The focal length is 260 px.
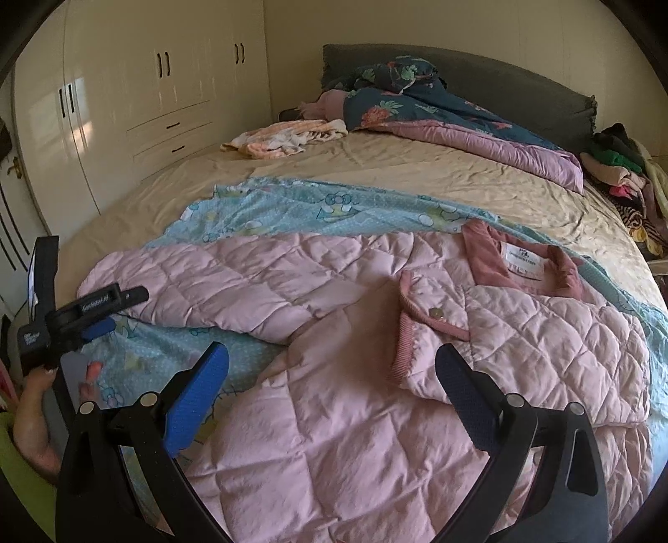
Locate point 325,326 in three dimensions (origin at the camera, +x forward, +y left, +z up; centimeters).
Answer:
(24.4, 0.7, -5.0)

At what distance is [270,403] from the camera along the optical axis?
18.3 centimetres

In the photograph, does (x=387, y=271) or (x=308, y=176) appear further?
(x=308, y=176)

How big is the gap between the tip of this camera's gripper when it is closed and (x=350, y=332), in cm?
11.2

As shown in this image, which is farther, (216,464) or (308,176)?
(308,176)

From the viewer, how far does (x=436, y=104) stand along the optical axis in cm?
98.5

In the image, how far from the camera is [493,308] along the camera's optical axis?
0.751ft

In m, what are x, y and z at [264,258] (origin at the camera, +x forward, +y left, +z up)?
(0.315, 0.085, 0.020)

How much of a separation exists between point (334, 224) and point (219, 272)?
8.29 inches

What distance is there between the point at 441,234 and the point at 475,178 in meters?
0.46

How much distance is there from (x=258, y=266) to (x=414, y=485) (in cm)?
28.4

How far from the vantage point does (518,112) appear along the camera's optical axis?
109.7 cm

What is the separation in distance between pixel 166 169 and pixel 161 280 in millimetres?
1835

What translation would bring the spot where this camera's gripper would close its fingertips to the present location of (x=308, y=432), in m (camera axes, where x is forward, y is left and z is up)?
(0.039, 0.019, -0.083)

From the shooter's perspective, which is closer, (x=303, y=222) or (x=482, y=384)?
(x=482, y=384)

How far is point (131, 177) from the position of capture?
1.32 meters

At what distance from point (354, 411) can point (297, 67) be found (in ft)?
8.64

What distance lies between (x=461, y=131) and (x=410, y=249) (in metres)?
0.89

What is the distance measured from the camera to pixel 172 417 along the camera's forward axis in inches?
2.40

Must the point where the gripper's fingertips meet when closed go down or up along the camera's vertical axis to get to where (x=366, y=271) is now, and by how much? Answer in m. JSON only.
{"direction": "up", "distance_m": 0.041}

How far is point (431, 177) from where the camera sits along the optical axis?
2.082 ft

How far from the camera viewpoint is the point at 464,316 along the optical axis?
0.734 ft

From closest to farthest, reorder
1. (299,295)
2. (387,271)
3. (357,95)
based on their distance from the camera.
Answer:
(299,295) → (387,271) → (357,95)

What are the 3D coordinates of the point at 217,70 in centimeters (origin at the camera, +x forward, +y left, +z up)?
(149.5, 97.9, 173.6)

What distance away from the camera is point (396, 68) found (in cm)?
96.9

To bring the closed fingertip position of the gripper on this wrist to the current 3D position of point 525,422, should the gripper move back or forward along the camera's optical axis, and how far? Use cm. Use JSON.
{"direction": "back", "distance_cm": 7.9}

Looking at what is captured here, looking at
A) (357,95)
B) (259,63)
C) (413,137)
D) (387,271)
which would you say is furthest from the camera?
(259,63)
